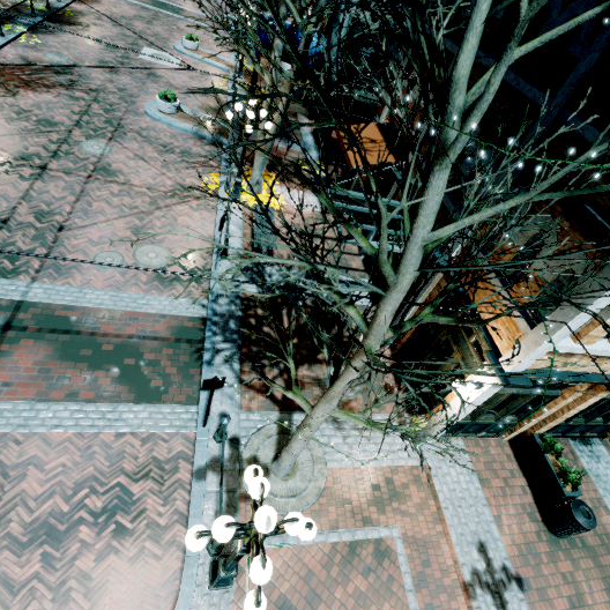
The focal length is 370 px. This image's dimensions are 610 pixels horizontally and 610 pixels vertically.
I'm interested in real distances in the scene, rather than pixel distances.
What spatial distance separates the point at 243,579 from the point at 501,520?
5924 millimetres

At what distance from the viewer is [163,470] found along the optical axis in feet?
24.1

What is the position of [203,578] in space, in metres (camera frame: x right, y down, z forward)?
(-1.66, 4.53, 6.36)

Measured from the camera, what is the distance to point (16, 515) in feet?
20.8

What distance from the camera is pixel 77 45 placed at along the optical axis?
62.9ft

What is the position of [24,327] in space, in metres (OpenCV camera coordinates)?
(-6.22, 0.48, 8.47)

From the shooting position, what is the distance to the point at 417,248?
12.1 ft

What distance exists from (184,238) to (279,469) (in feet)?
25.1

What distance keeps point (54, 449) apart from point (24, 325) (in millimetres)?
3106

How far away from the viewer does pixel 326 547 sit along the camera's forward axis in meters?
7.17

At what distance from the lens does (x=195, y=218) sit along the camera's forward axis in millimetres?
12648

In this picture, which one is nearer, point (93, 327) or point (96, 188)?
point (93, 327)

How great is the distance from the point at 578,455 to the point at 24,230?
16594 millimetres

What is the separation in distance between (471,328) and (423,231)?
5.37m

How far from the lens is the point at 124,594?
608 centimetres

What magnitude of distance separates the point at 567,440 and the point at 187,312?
11.4 m

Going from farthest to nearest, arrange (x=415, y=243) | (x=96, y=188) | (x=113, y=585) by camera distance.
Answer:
(x=96, y=188)
(x=113, y=585)
(x=415, y=243)

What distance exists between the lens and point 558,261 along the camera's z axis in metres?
6.04

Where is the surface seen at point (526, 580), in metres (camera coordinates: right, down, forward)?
(4.64, 5.75, 7.78)

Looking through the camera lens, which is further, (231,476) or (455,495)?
(455,495)

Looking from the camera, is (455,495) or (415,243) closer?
(415,243)

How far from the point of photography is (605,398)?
892cm

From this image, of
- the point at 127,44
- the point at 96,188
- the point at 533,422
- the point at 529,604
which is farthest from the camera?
the point at 127,44
